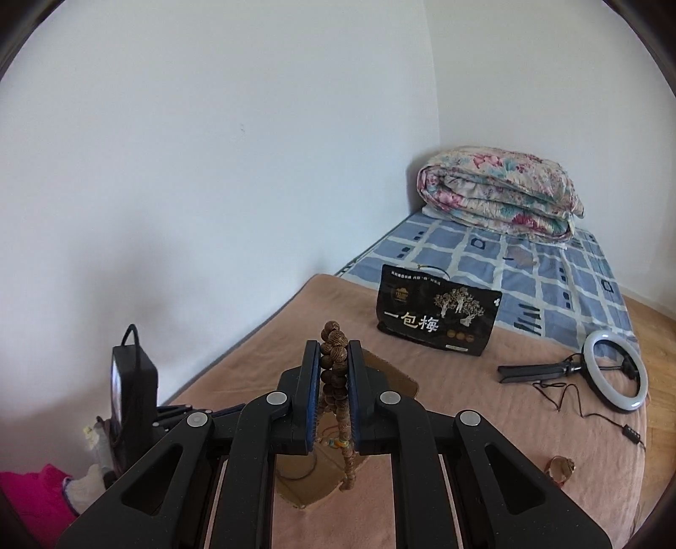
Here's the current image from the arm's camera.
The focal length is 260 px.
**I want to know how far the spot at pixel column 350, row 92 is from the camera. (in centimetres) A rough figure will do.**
Roughly 60 centimetres from the viewpoint.

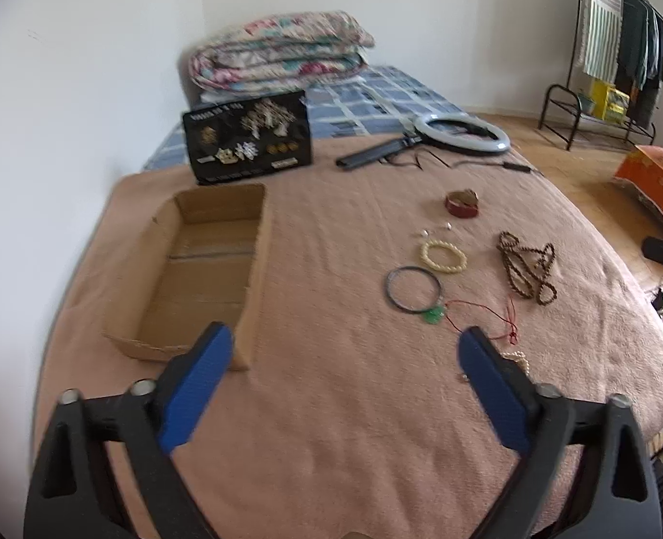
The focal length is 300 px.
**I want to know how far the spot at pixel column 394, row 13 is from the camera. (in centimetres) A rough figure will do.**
Roughly 114 centimetres from the viewpoint.

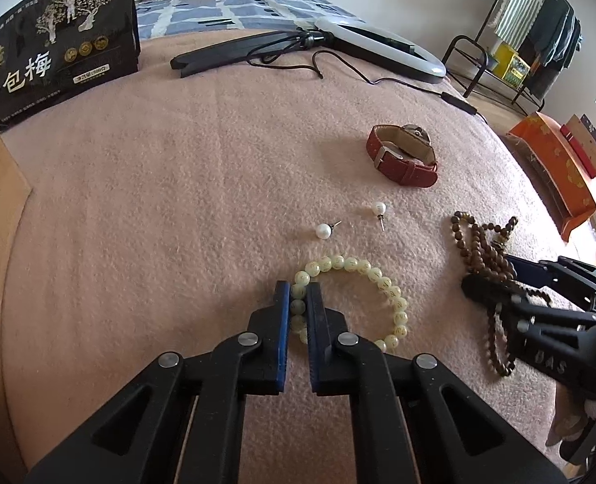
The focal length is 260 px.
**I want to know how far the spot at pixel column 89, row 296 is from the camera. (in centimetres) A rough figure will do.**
Roughly 10 centimetres from the viewpoint.

